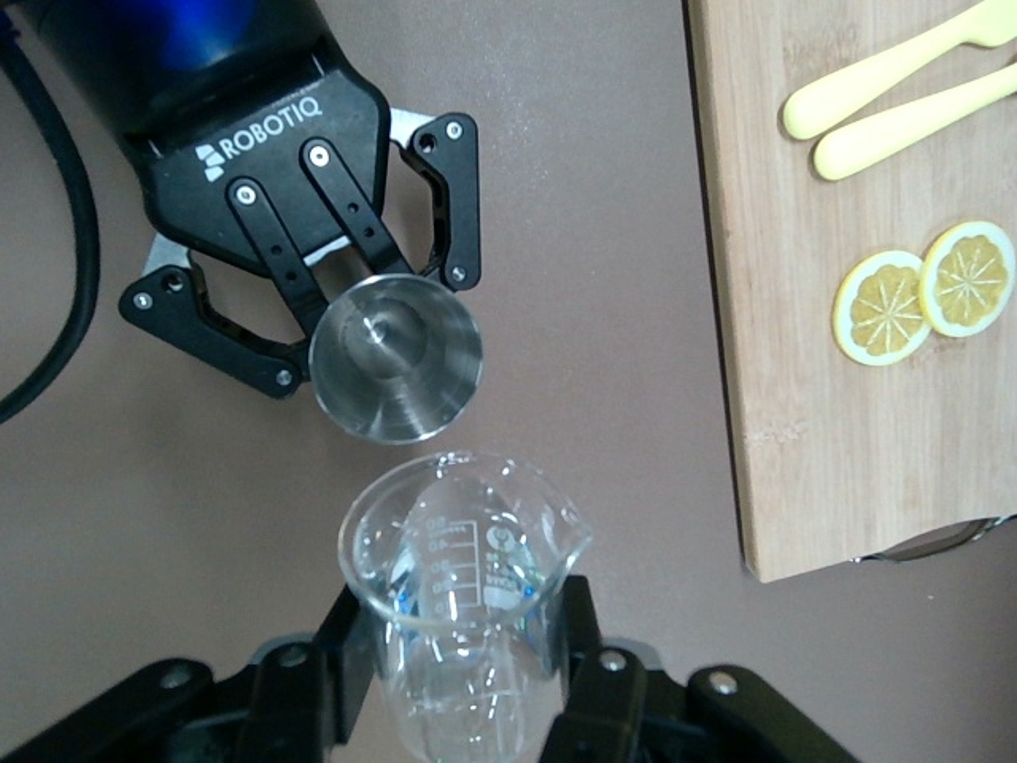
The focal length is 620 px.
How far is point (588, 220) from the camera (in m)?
0.296
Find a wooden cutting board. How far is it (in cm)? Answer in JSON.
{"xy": [860, 460], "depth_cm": 33.8}
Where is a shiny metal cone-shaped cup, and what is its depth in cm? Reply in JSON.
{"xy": [398, 356], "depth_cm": 14.8}
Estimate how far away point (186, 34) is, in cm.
12.5
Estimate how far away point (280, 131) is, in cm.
15.1
